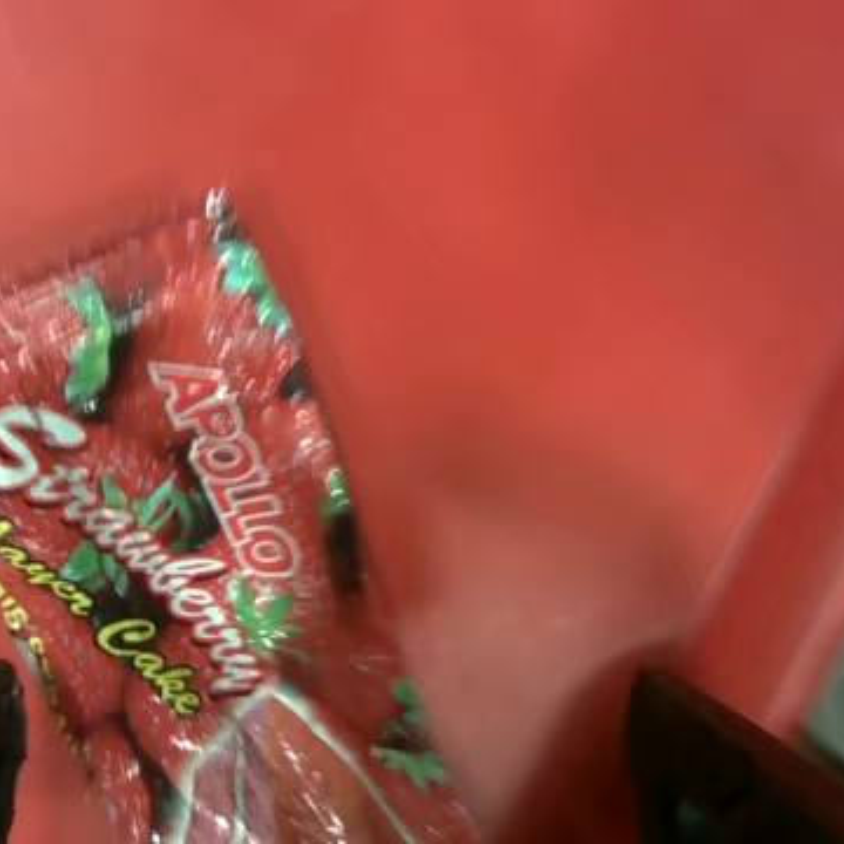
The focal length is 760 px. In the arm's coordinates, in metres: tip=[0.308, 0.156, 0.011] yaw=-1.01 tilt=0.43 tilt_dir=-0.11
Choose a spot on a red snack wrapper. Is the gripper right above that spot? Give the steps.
Red snack wrapper: pixel (87, 418)
Where the gripper would land: (290, 647)
Offset right in the picture ≈ -0.028 m
Offset up in the picture ≈ 0.034 m
Picture right, in the arm's axes = (cos(yaw), sin(yaw)) = (cos(-1.01), sin(-1.01)) = (0.532, -0.847)
Picture up, in the arm's axes = (-sin(yaw), cos(yaw)) = (0.847, 0.532)
Move = offset right · picture right + offset up · picture up = -0.028 · (0.532, -0.847) + 0.034 · (0.847, 0.532) = (0.014, 0.042) m
Target = tip + move = (0.308, 0.156) + (0.014, 0.042) = (0.322, 0.198) m
Distance to move = √(0.014² + 0.042²) = 0.044 m
Lined up (within 0.02 m)? 0.044 ≥ 0.02, so no
